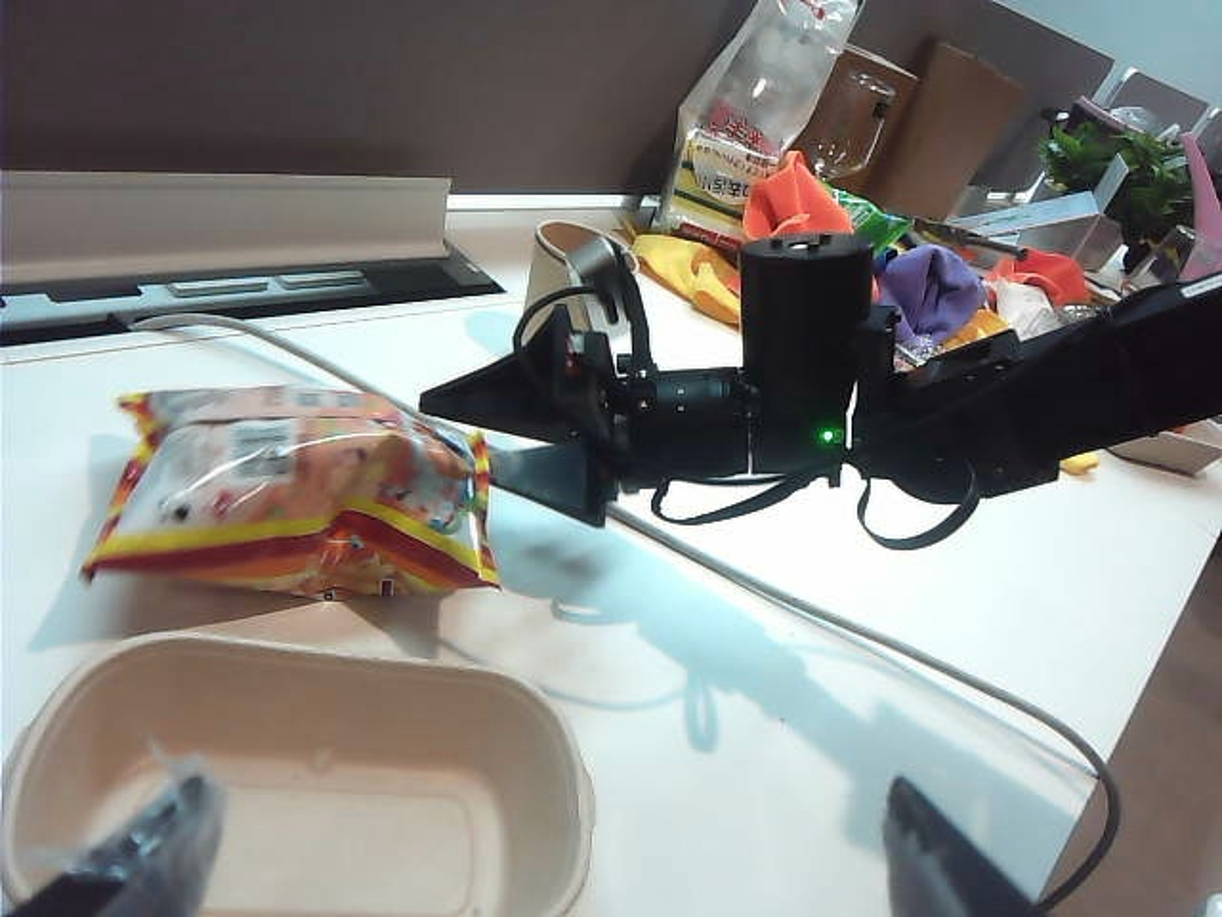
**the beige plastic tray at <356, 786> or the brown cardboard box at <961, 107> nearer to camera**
The beige plastic tray.

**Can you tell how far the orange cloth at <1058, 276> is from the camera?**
46.8 inches.

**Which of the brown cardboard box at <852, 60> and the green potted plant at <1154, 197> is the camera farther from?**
The green potted plant.

